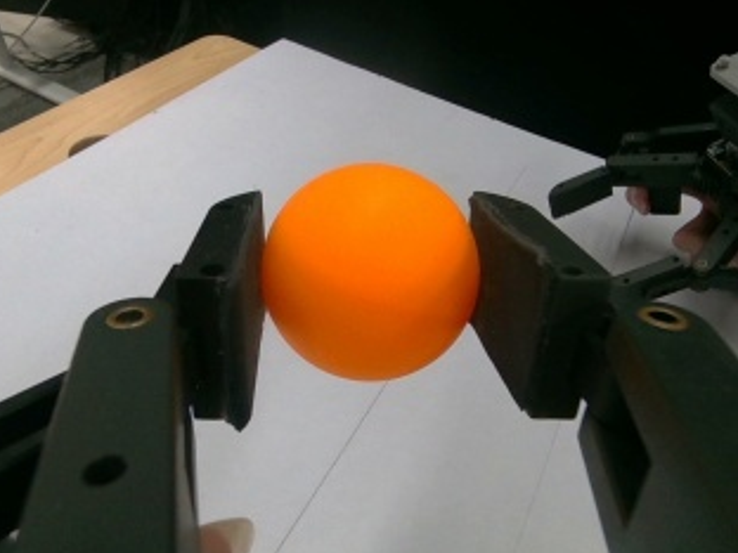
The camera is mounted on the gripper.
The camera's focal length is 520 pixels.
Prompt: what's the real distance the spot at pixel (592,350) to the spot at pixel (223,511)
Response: The distance of the spot at pixel (592,350) from the spot at pixel (223,511) is about 20.7 centimetres.

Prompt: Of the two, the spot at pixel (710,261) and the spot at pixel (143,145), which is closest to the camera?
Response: Looking at the spot at pixel (710,261) and the spot at pixel (143,145), what sits nearer the lens is the spot at pixel (710,261).

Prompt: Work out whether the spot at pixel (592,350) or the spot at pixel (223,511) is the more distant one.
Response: Comparing how far the spot at pixel (592,350) and the spot at pixel (223,511) are from the camera, the farther is the spot at pixel (223,511).

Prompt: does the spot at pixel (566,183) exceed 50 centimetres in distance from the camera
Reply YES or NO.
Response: NO

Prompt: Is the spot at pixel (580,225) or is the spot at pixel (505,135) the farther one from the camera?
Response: Measured from the camera, the farther of the spot at pixel (580,225) and the spot at pixel (505,135) is the spot at pixel (505,135).

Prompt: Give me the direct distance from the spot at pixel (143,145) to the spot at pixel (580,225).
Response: The Euclidean distance from the spot at pixel (143,145) to the spot at pixel (580,225) measures 36.0 centimetres.

